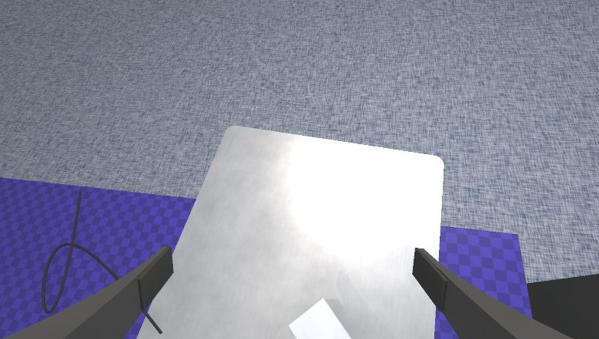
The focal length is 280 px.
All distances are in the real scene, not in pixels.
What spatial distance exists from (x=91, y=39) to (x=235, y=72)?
1.257 meters

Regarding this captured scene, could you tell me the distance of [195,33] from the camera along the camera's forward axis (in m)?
1.954

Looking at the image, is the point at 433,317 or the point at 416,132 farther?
the point at 416,132

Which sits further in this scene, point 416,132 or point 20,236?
point 416,132

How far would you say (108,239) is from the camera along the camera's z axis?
1.496ft

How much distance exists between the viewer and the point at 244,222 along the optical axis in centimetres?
44.0

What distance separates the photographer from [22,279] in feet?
1.452

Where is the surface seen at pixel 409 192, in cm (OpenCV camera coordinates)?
(17.0, 3.7, 43.0)

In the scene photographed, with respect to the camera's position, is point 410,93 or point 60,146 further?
point 60,146

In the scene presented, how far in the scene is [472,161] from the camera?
4.214 ft

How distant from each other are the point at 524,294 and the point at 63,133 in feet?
7.252

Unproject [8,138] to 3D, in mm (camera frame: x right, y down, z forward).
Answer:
(-1818, -191, 1720)

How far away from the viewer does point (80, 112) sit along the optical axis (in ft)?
5.721

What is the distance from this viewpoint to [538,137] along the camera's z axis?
4.259 ft

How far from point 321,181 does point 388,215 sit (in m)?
0.116

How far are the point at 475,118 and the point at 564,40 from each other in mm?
740

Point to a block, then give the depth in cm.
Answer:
(324,334), 30.3 cm

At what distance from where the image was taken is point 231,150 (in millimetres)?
505
